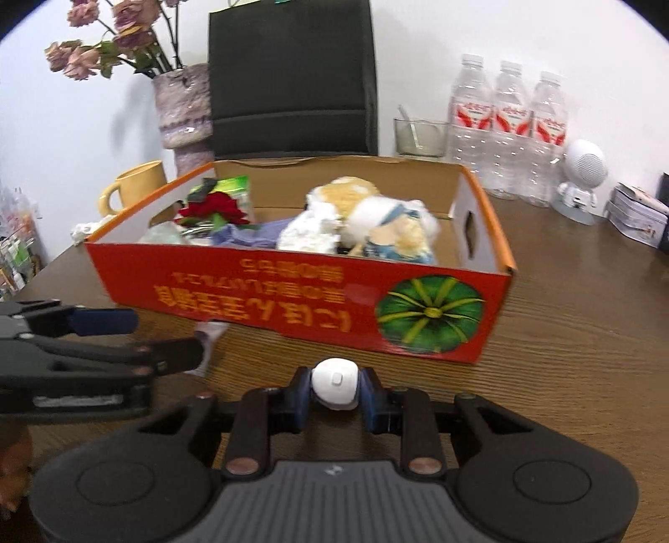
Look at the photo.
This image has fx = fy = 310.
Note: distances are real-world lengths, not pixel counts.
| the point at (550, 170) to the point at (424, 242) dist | 0.366 m |
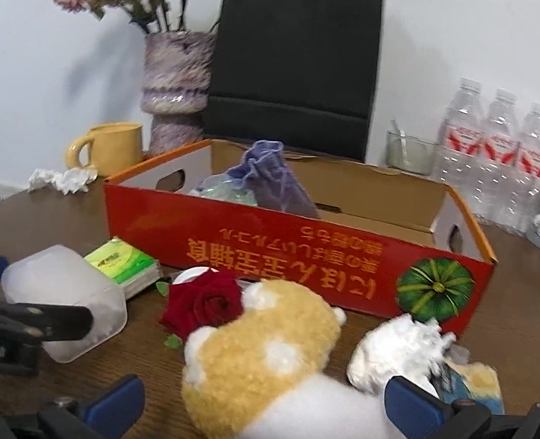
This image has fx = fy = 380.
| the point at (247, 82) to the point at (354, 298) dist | 0.406 m |
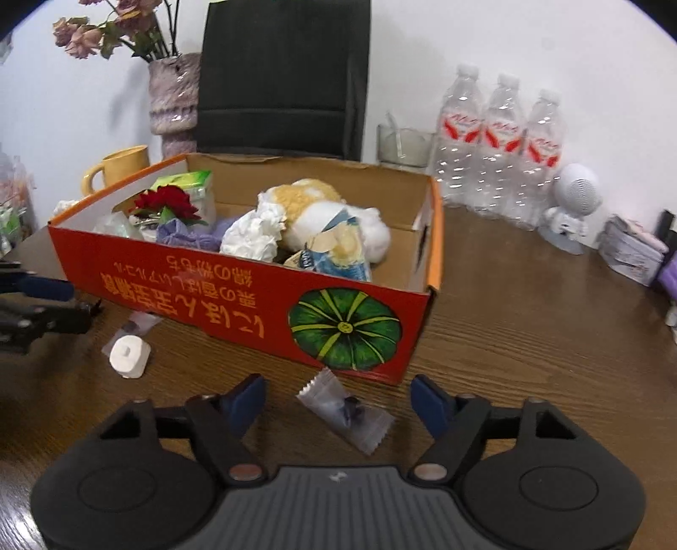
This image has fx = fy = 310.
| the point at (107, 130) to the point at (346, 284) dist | 0.950 m |
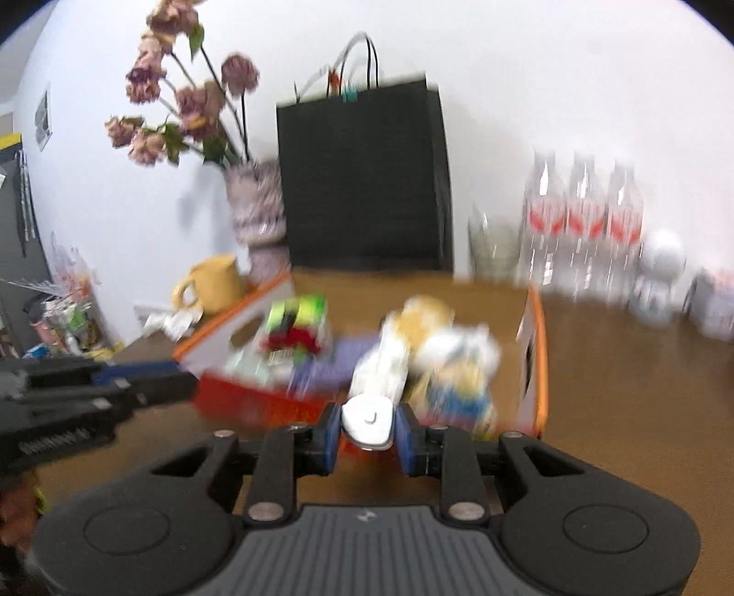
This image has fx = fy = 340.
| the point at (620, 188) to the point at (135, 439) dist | 0.712 m |
